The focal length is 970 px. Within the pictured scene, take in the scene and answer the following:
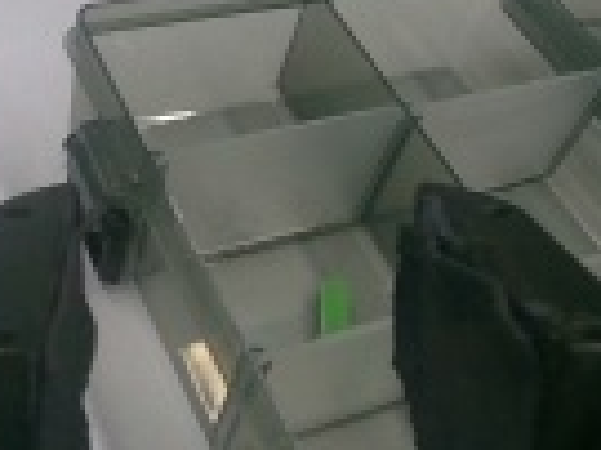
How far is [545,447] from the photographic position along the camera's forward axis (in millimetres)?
76

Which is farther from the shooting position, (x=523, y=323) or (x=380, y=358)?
(x=380, y=358)

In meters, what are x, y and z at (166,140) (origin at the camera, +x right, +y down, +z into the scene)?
(-0.036, -0.023, 0.256)

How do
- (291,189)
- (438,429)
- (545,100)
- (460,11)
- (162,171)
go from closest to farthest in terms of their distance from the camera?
1. (438,429)
2. (162,171)
3. (291,189)
4. (545,100)
5. (460,11)

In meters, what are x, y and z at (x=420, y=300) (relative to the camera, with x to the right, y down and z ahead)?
(0.011, 0.007, 0.096)

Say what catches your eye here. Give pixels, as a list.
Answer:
- box (340, 309)

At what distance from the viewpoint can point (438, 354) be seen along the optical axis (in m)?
0.092

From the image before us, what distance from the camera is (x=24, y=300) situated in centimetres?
7.7

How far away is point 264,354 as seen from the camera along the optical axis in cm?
17.4

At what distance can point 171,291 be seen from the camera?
199mm

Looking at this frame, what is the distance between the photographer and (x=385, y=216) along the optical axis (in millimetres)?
244

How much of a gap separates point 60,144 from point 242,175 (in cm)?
6.1

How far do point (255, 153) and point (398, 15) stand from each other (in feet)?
0.278

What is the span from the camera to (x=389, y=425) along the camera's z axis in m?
0.220

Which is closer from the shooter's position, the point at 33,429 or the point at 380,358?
the point at 33,429

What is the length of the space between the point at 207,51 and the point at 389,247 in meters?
0.068

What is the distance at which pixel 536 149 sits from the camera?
10.56 inches

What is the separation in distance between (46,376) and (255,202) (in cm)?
15.4
